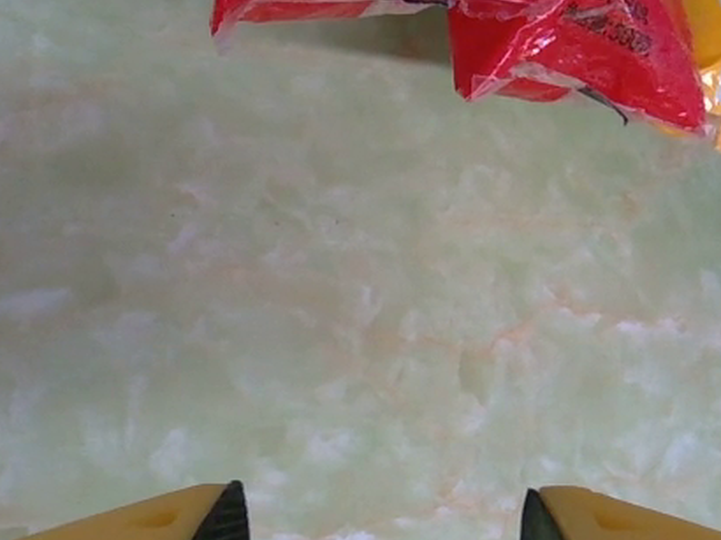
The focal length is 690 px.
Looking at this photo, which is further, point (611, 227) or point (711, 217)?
point (711, 217)

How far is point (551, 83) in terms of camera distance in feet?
0.645

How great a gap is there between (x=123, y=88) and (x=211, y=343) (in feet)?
0.295

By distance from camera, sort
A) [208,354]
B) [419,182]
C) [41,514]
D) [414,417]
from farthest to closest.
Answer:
[419,182]
[414,417]
[208,354]
[41,514]

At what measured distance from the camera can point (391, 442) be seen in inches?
9.31

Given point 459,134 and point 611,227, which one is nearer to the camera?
point 459,134

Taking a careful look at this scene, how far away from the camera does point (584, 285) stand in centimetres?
28.9

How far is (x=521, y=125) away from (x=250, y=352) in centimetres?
15.6

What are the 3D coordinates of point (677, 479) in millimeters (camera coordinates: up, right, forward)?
(-87, 132, 283)

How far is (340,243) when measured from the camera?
0.813 feet

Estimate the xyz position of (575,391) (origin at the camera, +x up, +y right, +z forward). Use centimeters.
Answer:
(-4.8, 8.6, 27.3)

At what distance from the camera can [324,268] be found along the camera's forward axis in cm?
24.3

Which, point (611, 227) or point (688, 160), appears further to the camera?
point (688, 160)

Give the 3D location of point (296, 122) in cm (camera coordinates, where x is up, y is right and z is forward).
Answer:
(5.4, -2.3, 25.3)

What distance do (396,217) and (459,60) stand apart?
78 millimetres

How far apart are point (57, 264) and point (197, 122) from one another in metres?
0.067

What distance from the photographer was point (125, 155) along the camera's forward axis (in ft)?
0.737

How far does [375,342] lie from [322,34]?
0.121 meters

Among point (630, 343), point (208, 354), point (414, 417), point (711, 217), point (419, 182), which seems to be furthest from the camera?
point (711, 217)

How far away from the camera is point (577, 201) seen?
0.299 metres

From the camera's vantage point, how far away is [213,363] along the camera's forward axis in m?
0.219

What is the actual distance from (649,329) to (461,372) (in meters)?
0.099

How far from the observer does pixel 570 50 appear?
0.623 feet
